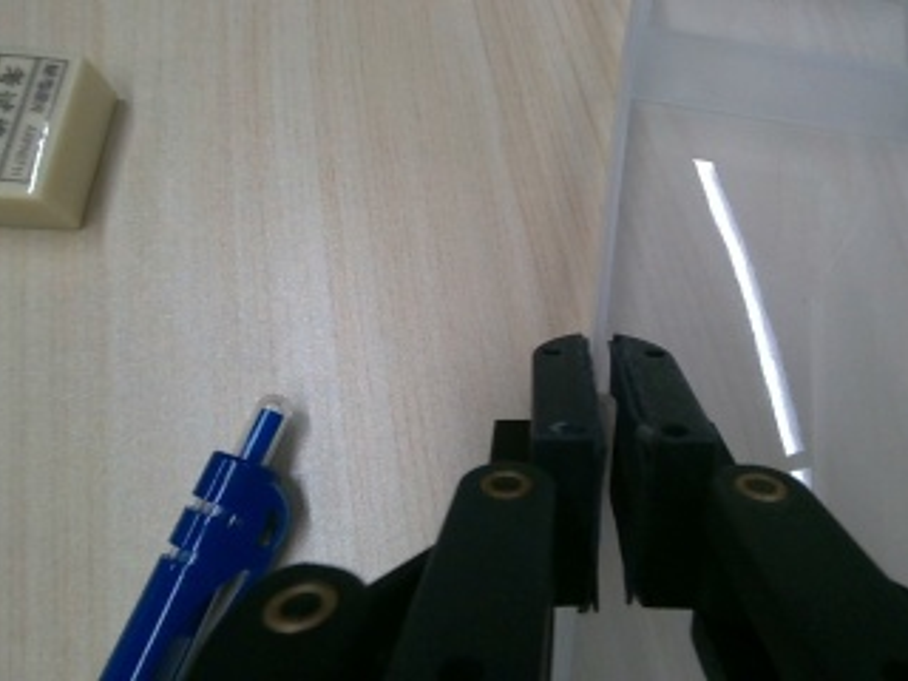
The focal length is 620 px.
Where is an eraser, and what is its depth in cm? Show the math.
Position in the image: (24, 137)
Edges: (14, 225), (31, 55)
Apparent span = sqrt((31 - 14)**2 + (225 - 55)**2) = 171 px
Real span ~ 3.3 cm
Depth = focal length * real span / apparent span = 620 * 3.3 / 171 = 12.0 cm
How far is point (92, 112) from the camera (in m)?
0.121
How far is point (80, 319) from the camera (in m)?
0.115
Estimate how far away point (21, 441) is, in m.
0.108
